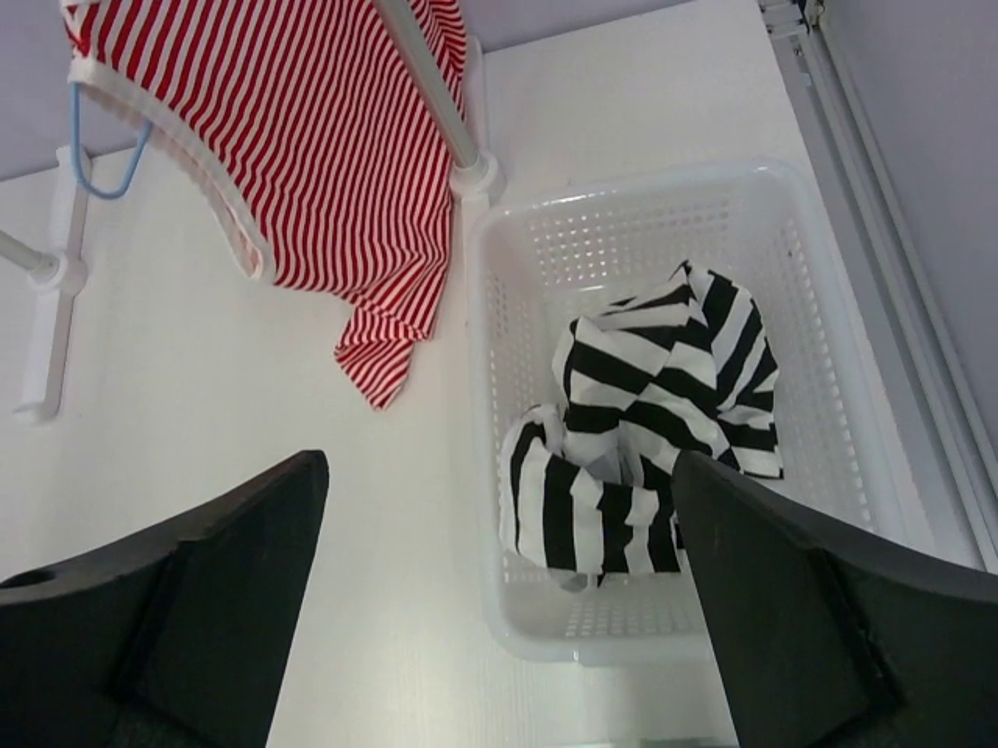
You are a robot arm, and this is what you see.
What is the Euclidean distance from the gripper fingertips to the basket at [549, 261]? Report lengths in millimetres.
418 millimetres in a straight line.
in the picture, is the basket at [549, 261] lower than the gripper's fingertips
No.
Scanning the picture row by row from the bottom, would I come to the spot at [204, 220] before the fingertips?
No.
